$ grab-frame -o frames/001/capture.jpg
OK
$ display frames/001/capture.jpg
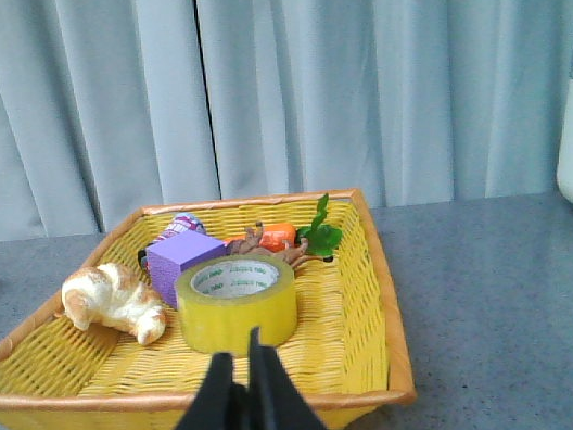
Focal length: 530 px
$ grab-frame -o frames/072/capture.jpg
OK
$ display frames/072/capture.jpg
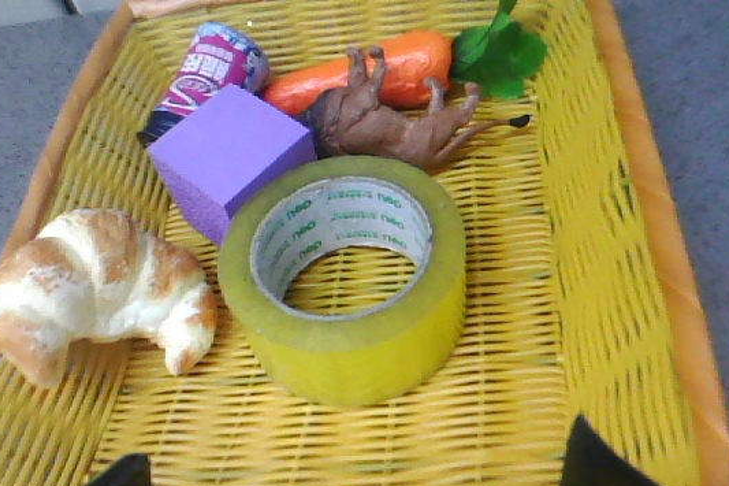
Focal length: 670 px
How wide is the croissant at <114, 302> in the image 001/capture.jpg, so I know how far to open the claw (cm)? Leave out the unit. 5.8
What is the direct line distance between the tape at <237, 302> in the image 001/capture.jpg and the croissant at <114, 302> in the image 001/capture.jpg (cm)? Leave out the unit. 11.9
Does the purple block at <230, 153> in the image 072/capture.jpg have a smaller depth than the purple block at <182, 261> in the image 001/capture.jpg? Yes.
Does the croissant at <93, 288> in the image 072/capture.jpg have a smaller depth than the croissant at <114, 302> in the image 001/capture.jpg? Yes.
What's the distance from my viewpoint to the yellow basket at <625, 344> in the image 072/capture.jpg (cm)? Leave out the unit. 25.4
